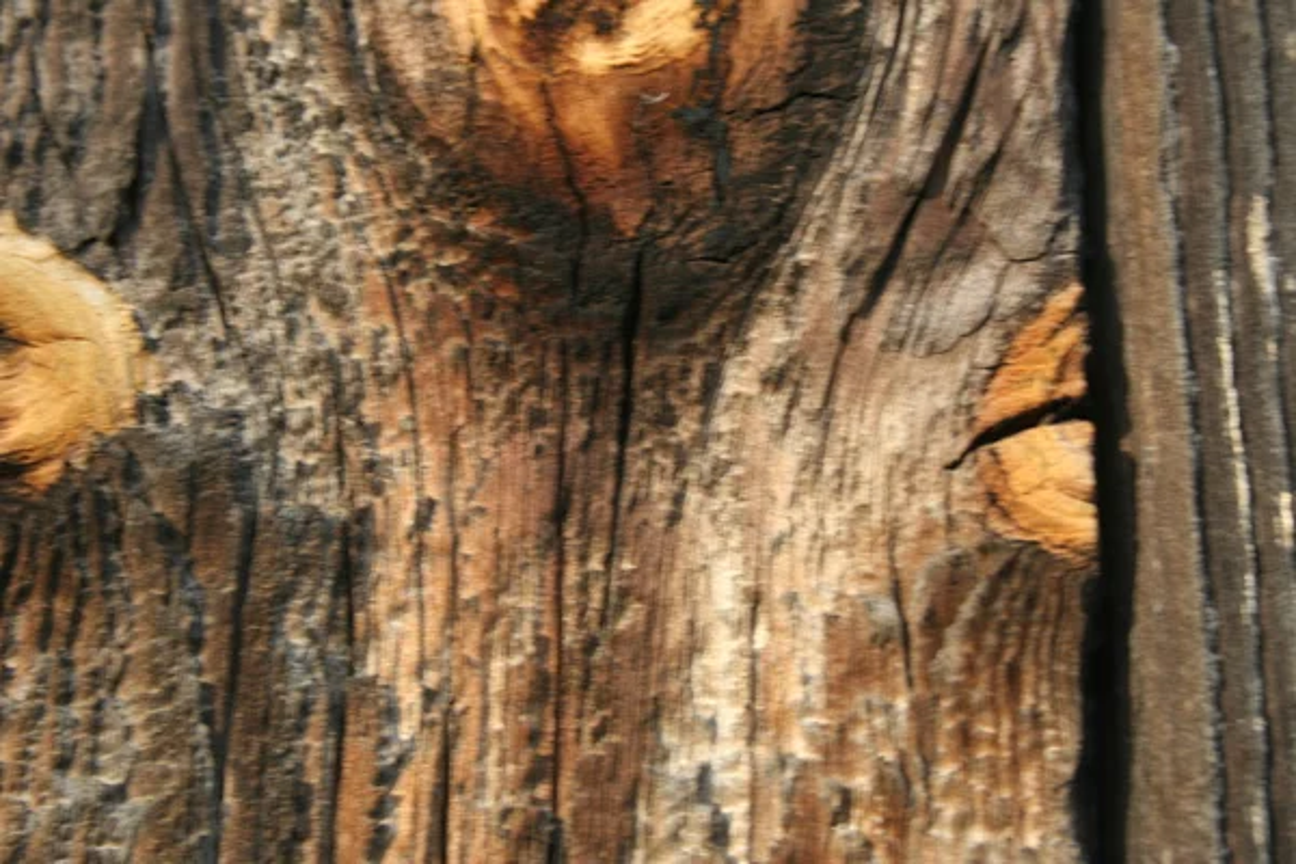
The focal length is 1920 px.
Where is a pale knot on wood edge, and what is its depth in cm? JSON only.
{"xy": [1042, 435], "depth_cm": 19.9}
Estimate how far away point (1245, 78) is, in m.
0.209
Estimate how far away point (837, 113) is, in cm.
20.2
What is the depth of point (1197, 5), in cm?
21.1
